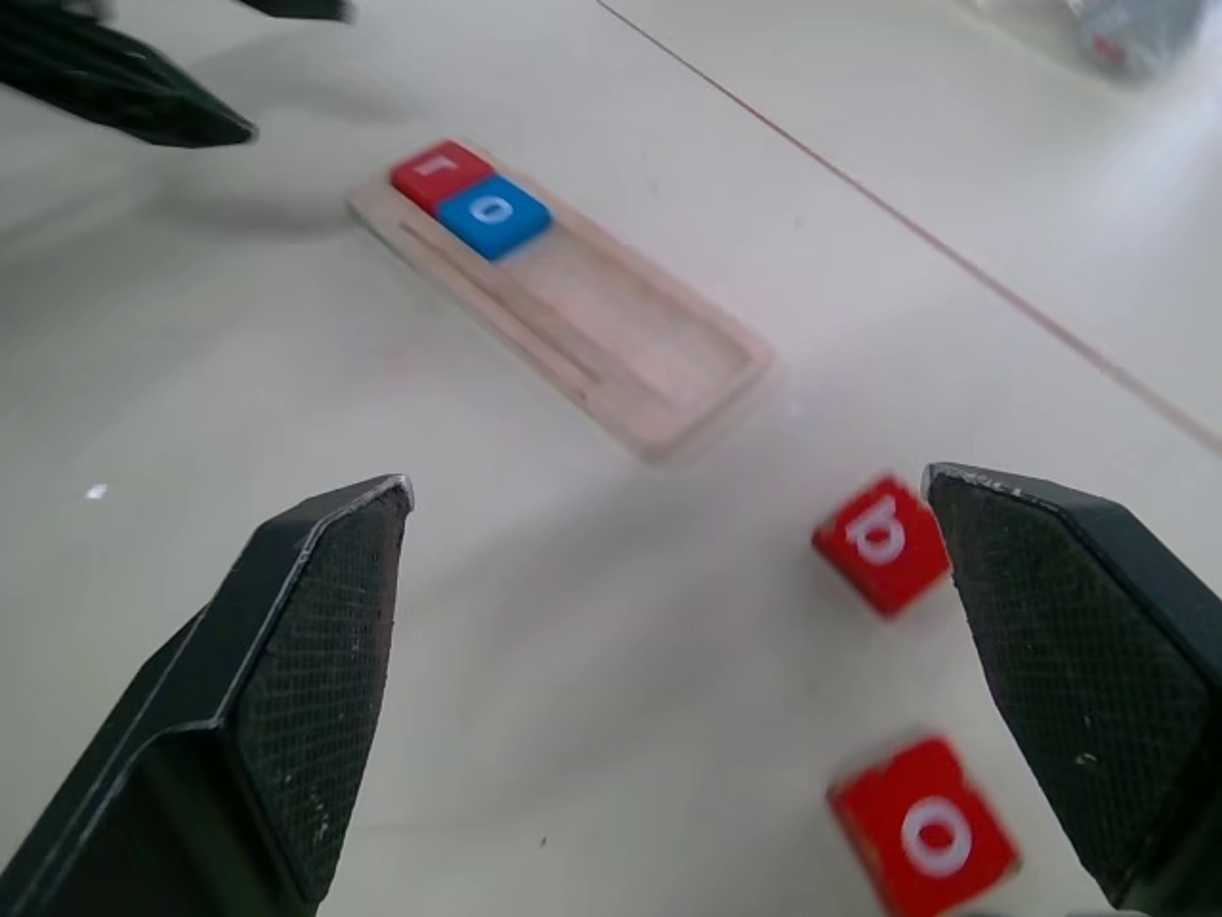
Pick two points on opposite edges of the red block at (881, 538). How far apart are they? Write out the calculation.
Real span ≈ 2.9 cm
Endpoints: (848, 503), (927, 585)
Span in pixels = √((927 - 848)² + (585 - 503)²) = 114 px
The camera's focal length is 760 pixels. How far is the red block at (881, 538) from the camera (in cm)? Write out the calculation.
Depth = focal length × real span / span in pixels = 760 × 2.9 / 114 = 19.3 cm
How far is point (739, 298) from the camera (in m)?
0.27
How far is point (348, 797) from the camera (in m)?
0.08
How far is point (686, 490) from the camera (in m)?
0.22
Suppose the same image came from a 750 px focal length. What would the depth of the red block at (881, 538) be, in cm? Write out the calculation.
Depth = focal length × real span / span in pixels = 750 × 2.9 / 114 = 19.1 cm
